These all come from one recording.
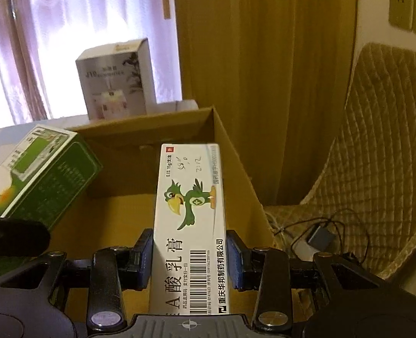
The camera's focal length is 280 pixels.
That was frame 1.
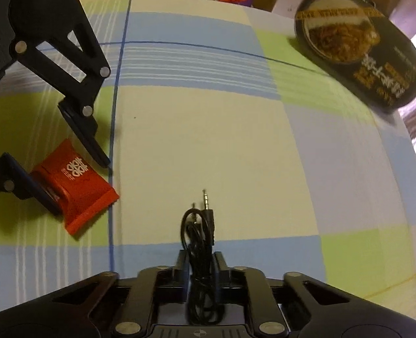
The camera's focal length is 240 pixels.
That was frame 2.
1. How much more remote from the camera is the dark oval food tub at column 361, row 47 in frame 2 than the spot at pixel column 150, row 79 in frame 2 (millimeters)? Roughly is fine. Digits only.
45
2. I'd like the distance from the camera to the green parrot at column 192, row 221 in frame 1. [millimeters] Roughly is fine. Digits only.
137
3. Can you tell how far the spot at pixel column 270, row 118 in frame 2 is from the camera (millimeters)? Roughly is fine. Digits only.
229
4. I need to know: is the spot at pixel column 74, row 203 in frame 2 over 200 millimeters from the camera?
no
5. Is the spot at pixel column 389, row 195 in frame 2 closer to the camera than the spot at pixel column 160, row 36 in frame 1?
yes
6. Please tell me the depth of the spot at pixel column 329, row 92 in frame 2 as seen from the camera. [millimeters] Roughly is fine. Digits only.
286
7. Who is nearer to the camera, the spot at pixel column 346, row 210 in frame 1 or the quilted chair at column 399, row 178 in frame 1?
quilted chair at column 399, row 178 in frame 1
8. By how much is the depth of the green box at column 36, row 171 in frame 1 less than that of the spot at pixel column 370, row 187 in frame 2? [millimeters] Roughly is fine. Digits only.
102
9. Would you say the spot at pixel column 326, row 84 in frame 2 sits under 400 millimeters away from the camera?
yes
